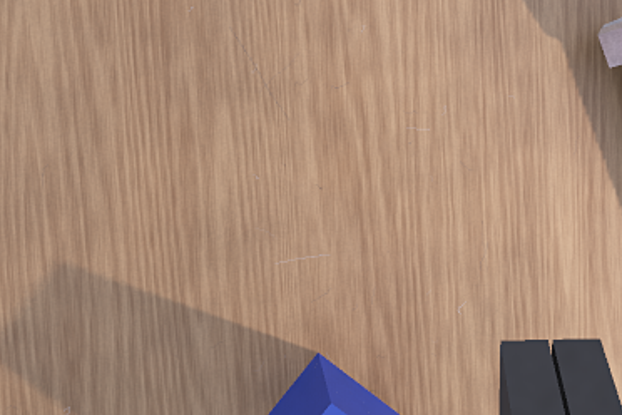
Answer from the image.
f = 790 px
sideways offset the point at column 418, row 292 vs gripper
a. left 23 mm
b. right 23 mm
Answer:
a
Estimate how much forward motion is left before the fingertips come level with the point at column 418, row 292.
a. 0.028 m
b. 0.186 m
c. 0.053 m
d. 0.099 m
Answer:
d
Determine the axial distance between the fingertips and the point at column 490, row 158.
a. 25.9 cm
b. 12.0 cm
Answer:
b
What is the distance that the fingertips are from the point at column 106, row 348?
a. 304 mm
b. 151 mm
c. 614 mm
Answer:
b
